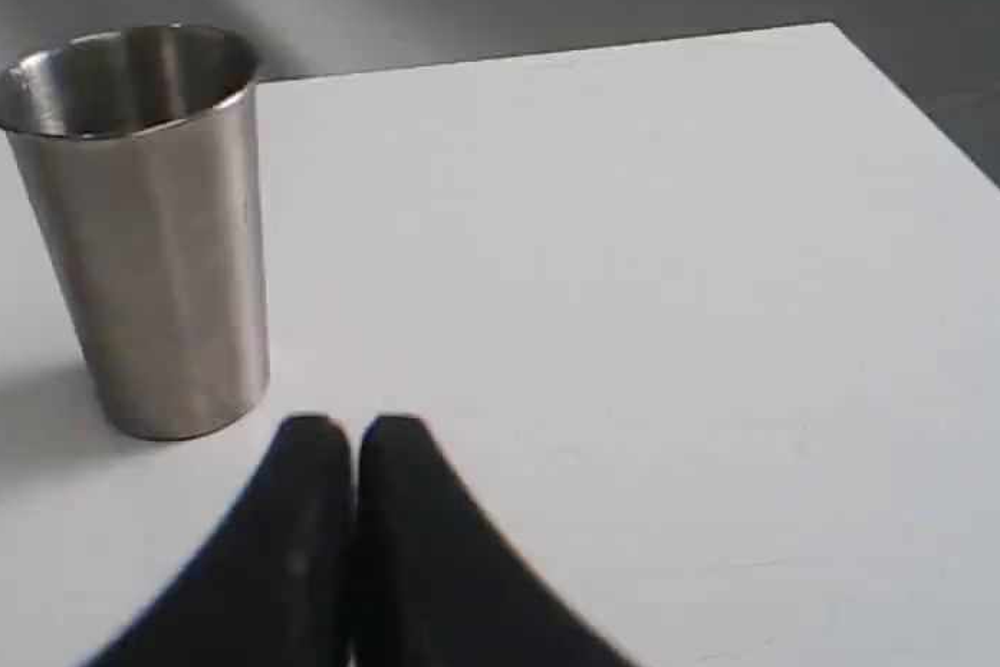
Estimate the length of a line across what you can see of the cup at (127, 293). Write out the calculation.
Physical size ≈ 13.9 cm
Edges: (118, 31), (133, 436)
Size in pixels = √((133 - 118)² + (436 - 31)²) = 405 px
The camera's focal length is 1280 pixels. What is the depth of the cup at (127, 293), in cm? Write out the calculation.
Distance from the camera = focal length · physical size / size in pixels = 1280 · 13.9 / 405 = 43.9 cm
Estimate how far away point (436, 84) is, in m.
0.712
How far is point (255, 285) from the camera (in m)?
0.438
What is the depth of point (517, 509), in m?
0.401
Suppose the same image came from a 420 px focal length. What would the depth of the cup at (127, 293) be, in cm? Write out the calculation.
Distance from the camera = focal length · physical size / size in pixels = 420 · 13.9 / 405 = 14.4 cm
